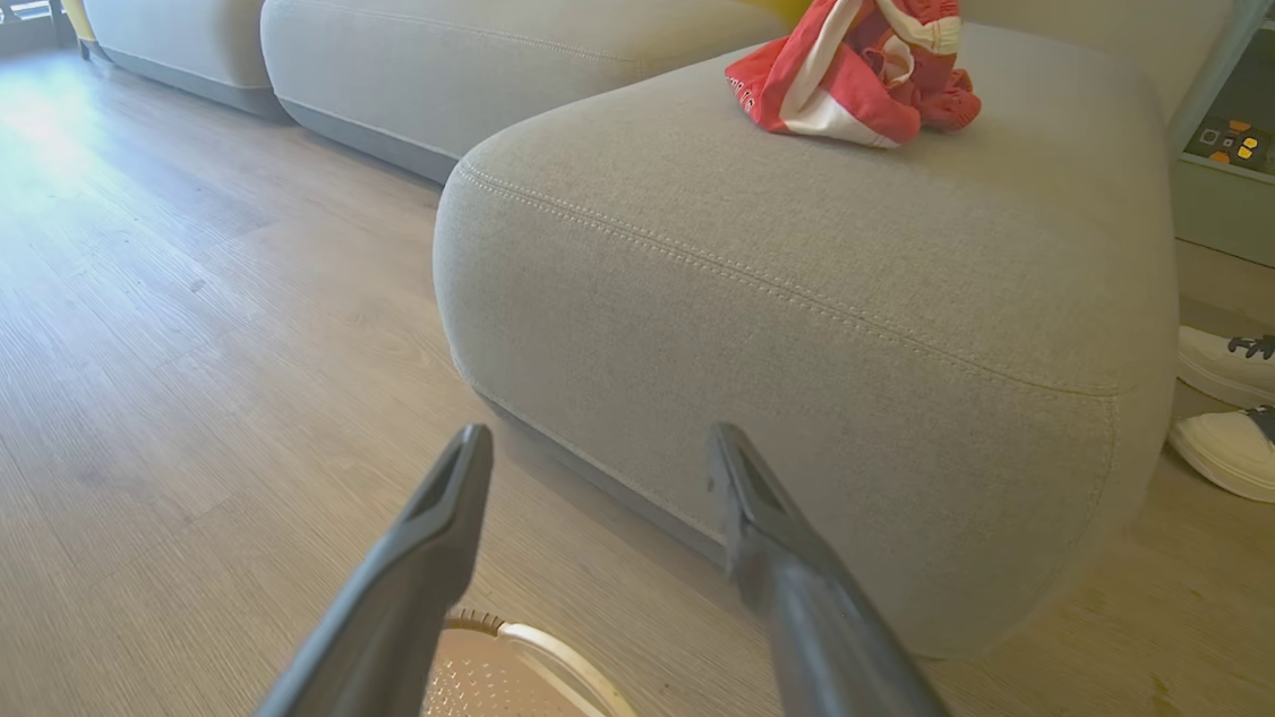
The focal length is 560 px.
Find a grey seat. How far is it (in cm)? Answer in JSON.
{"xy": [802, 278], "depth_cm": 33.4}
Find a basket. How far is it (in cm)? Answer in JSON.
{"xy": [530, 708], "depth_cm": 39.8}
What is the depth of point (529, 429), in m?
0.599
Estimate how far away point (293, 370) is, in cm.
76.3
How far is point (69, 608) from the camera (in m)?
0.498
